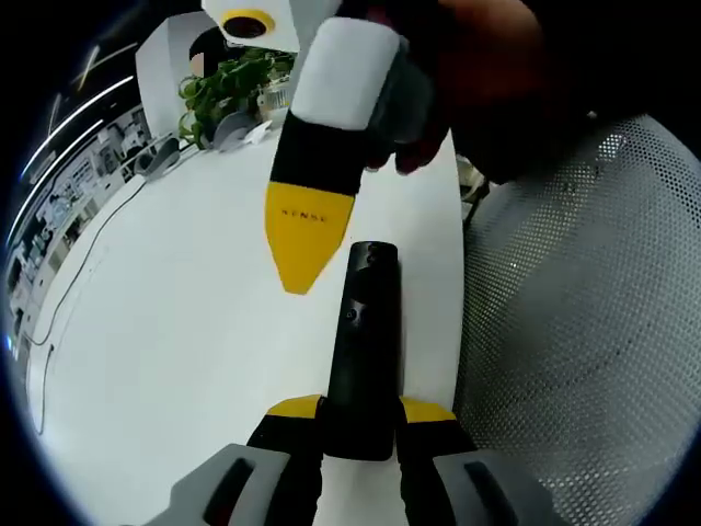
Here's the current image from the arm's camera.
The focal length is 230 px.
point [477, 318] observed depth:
0.14 meters
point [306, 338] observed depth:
0.15 meters
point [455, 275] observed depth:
0.17 meters
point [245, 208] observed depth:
0.24 meters
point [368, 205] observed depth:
0.23 meters
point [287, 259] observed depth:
0.07 meters
